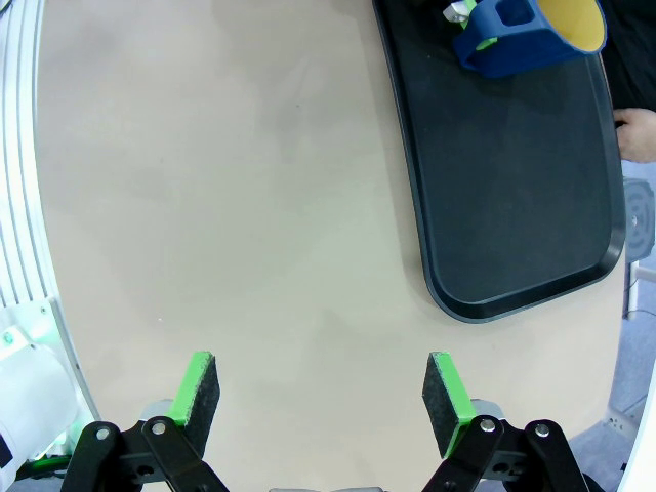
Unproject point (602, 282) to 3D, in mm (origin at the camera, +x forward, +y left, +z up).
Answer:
(346, -315, -33)

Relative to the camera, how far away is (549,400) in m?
0.36

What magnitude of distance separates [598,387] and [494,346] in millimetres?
211

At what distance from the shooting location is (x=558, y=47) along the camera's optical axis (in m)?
0.20

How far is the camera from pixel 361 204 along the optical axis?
294mm

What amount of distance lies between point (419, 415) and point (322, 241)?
19.5cm

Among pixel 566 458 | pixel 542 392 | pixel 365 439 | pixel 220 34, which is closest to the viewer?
pixel 566 458

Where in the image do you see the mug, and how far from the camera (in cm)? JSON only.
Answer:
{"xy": [523, 35], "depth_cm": 19.6}

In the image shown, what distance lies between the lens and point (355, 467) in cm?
33.0

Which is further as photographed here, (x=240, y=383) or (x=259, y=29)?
(x=240, y=383)

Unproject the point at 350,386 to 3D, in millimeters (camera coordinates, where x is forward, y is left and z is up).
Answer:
(315, -18, -118)

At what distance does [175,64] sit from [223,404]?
0.29 meters

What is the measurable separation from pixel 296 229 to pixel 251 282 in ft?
0.18

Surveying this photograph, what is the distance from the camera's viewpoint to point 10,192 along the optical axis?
0.37 m

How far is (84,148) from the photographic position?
10.02 inches

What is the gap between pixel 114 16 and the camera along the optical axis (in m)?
0.24

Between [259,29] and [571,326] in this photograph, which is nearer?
[259,29]

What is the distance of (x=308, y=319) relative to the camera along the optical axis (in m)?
0.30
